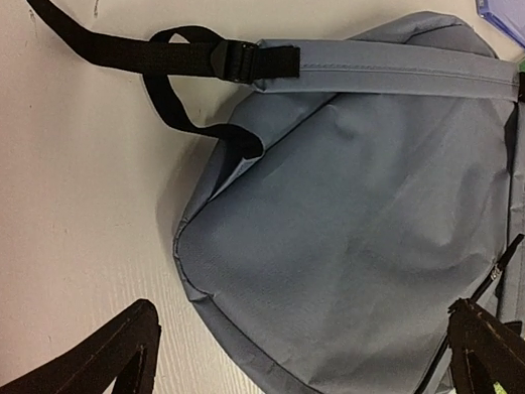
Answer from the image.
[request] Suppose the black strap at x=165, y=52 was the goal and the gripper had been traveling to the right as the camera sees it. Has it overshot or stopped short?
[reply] overshot
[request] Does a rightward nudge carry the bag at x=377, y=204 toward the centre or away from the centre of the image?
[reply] away from the centre
